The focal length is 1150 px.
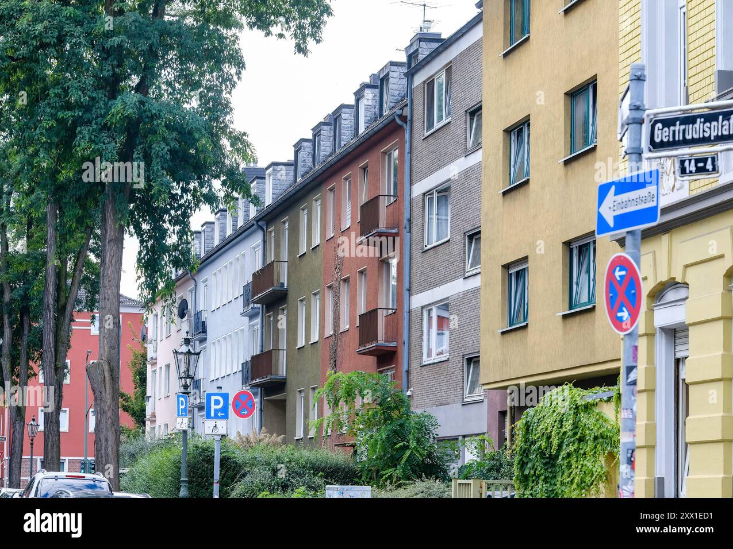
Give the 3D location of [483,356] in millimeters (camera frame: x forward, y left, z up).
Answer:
(25292, -2572, -1806)

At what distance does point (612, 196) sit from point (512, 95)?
1704 cm

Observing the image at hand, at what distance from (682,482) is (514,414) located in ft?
37.3

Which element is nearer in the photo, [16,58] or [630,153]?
[630,153]

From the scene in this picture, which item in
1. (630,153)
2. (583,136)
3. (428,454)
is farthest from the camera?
(428,454)

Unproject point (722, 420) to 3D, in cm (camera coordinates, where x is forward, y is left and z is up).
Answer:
(1225, -380, -156)

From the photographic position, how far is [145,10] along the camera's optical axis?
30.6m

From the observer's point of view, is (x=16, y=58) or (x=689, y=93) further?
(x=16, y=58)

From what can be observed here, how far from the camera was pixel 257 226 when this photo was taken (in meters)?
52.4

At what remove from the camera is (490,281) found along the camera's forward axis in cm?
2535

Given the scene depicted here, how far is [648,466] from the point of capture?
46.9 ft

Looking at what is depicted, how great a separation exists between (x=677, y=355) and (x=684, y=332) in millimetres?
334

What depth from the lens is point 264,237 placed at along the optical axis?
51758mm

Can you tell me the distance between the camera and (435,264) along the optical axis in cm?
3209

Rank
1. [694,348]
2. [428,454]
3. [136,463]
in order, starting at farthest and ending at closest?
[136,463] > [428,454] > [694,348]

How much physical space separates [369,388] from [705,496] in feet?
49.3

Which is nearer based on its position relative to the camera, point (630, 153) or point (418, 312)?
point (630, 153)

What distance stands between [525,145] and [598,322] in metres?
5.40

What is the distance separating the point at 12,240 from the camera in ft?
147

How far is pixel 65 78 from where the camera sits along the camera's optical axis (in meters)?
28.7

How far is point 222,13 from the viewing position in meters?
32.0
